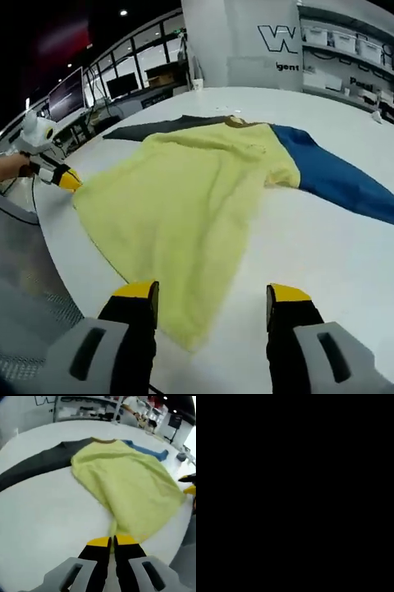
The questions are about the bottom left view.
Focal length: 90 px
The white table at (33, 521) has a depth from the camera of 13cm.
The surface at (73, 536) has a depth from the camera of 13cm.
The surface at (63, 428) has a depth from the camera of 49cm.
The surface at (74, 455) has a depth from the camera of 24cm.
The surface at (140, 467) has a depth from the camera of 28cm.
The surface at (62, 525) has a depth from the camera of 14cm.
